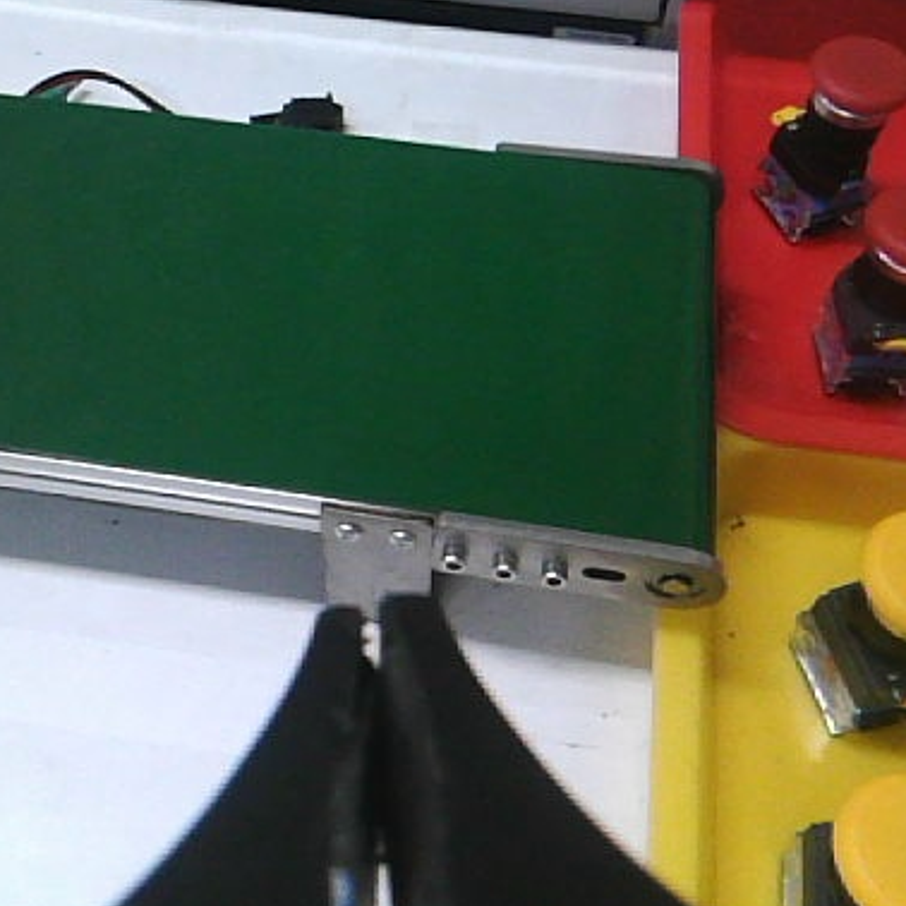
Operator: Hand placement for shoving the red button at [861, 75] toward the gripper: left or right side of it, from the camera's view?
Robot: Right
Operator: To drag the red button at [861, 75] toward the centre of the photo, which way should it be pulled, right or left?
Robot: Left
